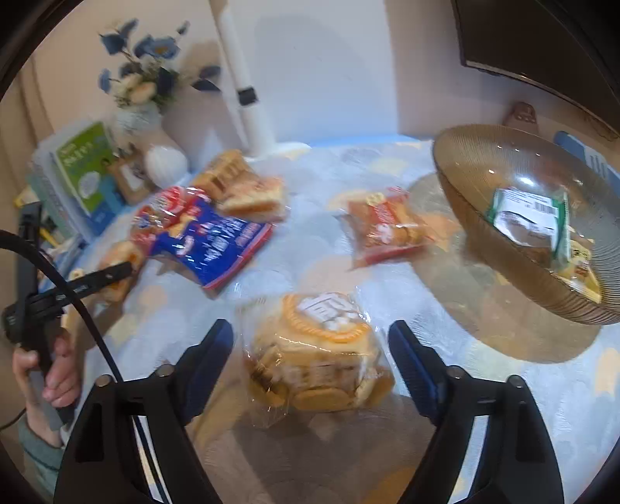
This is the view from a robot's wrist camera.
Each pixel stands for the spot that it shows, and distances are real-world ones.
Tell me the distance between the spot at (155, 221) and the spot at (387, 216).
Answer:
approx. 9.5 inches
What's the camera's distance to the spot at (305, 258)?
Answer:
approx. 8.2 inches
Need to know the nearer one: the spot at (155, 221) or the spot at (365, 268).
Answer:
the spot at (365, 268)
